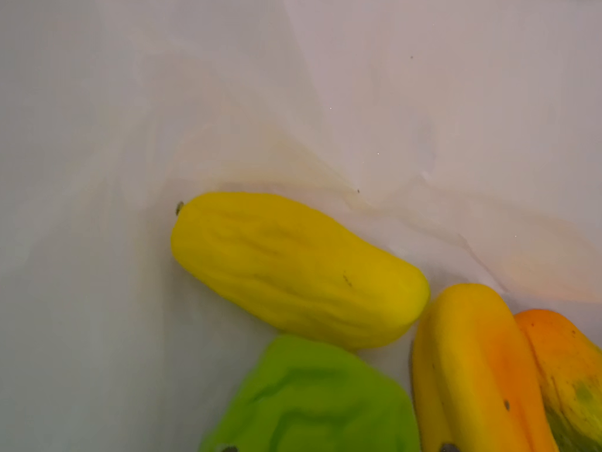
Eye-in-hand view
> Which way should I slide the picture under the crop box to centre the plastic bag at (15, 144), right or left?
Right.
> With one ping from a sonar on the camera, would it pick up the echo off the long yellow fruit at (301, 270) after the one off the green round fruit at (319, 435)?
Yes.
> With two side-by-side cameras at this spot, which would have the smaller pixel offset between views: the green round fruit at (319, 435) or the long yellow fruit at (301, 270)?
The long yellow fruit.
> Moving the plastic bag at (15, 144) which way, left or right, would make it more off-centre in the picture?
Left.
